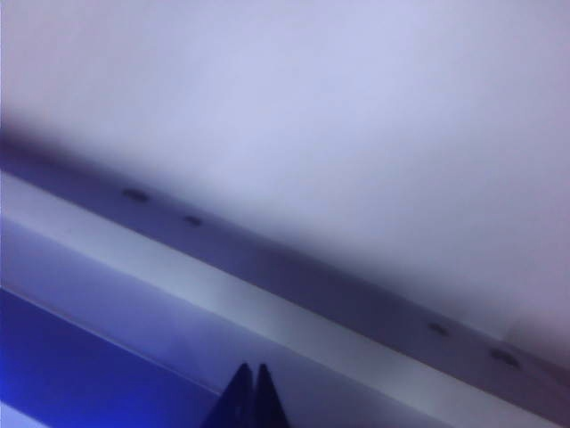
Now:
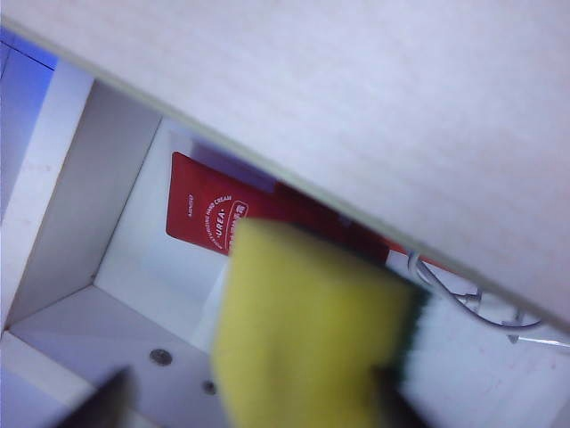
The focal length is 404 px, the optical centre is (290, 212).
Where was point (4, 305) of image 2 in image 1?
out of view
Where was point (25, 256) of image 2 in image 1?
out of view
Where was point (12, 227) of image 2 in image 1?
out of view
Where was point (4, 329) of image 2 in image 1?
out of view
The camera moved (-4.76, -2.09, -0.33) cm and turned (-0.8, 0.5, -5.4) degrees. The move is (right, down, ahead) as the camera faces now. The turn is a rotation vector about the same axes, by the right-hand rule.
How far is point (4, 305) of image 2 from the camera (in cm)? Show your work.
Same point in image 1: out of view, so can't triangulate
Depth ≈ 19.1 cm
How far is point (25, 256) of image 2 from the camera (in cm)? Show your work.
Same point in image 1: out of view, so can't triangulate
Depth ≈ 18.6 cm
